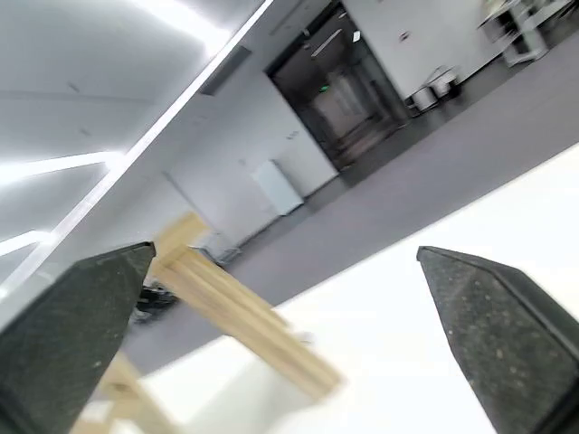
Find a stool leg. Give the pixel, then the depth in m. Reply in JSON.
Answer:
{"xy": [235, 312], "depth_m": 0.294}

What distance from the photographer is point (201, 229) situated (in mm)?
286

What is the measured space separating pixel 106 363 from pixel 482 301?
9.9 cm

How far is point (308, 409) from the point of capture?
304 millimetres

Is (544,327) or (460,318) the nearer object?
(544,327)

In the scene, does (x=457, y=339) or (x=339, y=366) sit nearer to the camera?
(x=457, y=339)

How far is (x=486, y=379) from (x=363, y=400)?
239 mm

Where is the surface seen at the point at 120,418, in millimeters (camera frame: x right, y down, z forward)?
(-189, 209, 309)

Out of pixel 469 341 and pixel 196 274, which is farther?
pixel 196 274

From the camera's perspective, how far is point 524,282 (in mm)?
61

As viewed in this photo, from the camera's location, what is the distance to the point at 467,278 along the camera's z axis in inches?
2.81

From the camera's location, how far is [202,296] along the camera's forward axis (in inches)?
11.64

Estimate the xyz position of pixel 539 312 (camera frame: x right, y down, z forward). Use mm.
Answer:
(50, 16, 54)

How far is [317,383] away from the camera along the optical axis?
0.289 m

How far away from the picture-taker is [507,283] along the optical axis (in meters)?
0.061

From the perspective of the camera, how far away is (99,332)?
0.239 feet

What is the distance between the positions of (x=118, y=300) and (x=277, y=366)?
0.793ft

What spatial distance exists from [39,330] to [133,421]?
0.357 meters
